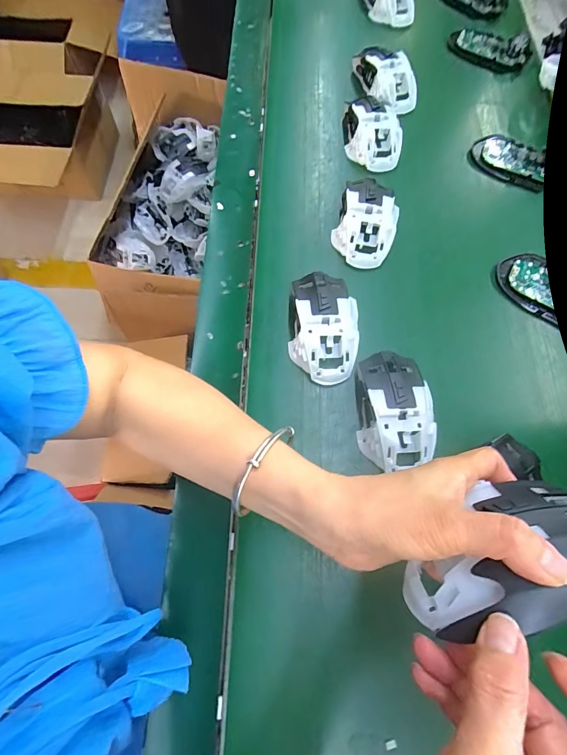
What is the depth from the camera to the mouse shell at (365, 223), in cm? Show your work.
Opposite edges: (378, 183), (352, 268)
Physical size across the view ≈ 9.9 cm
Size in pixels = √((378 - 352)² + (268 - 183)²) = 89 px
Focal length ≈ 370 px
Distance from the camera = focal length × physical size / size in pixels = 370 × 9.9 / 89 = 41.2 cm
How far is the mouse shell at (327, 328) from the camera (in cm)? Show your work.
Opposite edges: (324, 272), (321, 386)
Physical size across the view ≈ 11.1 cm
Size in pixels = √((324 - 321)² + (386 - 272)²) = 114 px
Distance from the camera = focal length × physical size / size in pixels = 370 × 11.1 / 114 = 36.0 cm
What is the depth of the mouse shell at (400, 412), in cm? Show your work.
Opposite edges: (390, 351), (394, 472)
Physical size across the view ≈ 10.9 cm
Size in pixels = √((394 - 390)² + (472 - 351)²) = 121 px
Distance from the camera = focal length × physical size / size in pixels = 370 × 10.9 / 121 = 33.3 cm
